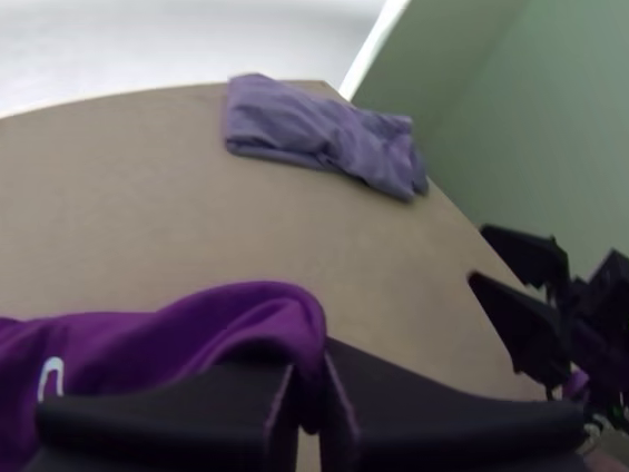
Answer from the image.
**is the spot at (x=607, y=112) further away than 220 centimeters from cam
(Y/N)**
N.

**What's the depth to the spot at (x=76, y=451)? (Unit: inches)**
1.5 inches.

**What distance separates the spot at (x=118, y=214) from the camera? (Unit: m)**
0.340 meters.

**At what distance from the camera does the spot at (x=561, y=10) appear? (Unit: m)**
1.226 meters.

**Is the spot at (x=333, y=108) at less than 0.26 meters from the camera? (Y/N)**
N.

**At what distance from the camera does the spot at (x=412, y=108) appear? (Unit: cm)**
146.5 centimeters.

